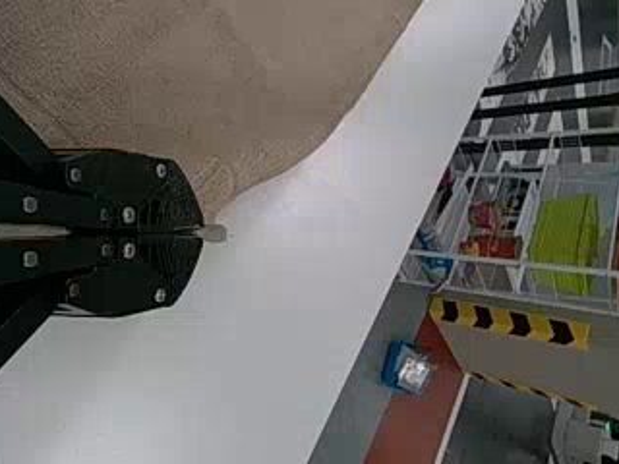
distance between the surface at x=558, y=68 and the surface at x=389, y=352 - 148.3 in
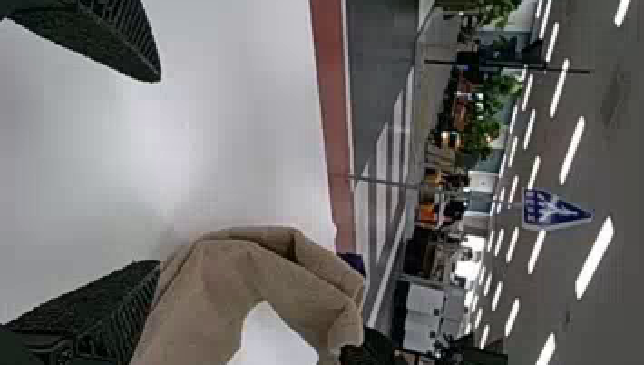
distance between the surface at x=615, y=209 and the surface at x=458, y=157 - 187.9 in
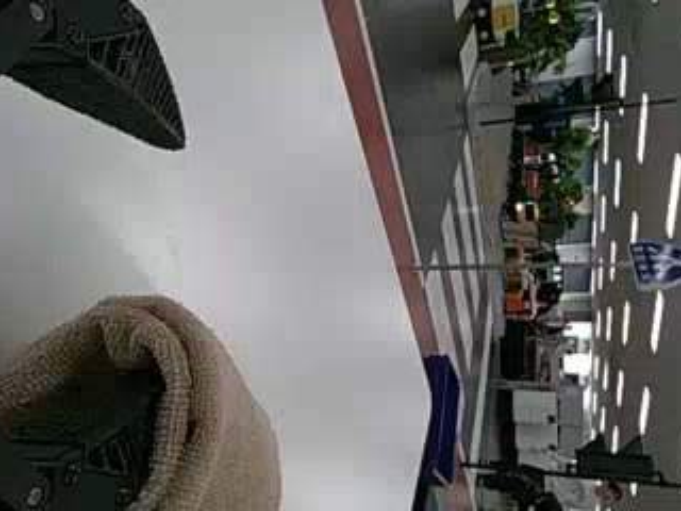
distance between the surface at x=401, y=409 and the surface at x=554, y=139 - 380.8 in
